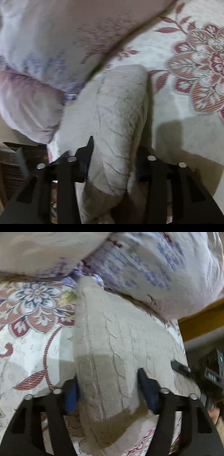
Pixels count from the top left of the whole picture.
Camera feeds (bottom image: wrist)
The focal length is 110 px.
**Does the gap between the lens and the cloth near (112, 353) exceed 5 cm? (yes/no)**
yes

